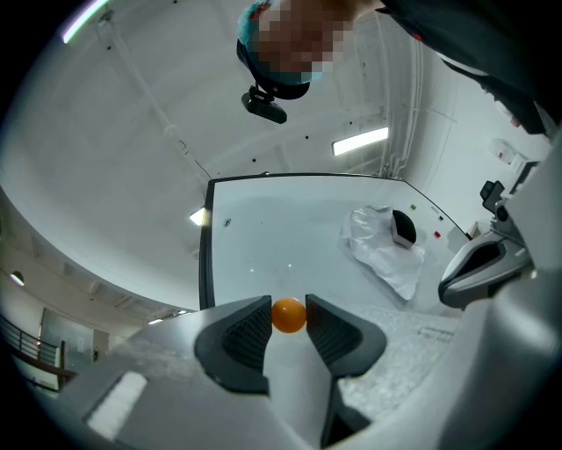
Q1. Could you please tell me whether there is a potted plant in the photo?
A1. No, there isn't.

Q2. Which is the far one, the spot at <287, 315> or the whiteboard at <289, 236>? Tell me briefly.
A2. That's the whiteboard.

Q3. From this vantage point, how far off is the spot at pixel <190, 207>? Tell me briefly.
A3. I'd say 221.8 cm.

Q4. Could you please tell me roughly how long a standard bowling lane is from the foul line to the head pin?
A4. About 18 metres (60 feet)

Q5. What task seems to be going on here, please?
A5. Picking up a small orange object

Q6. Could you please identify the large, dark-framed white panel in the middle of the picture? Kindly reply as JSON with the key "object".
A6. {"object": "whiteboard"}

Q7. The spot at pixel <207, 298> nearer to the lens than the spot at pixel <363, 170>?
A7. Yes

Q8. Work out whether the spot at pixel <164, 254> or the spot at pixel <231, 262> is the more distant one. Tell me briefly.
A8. I'd go with the spot at pixel <164, 254>.

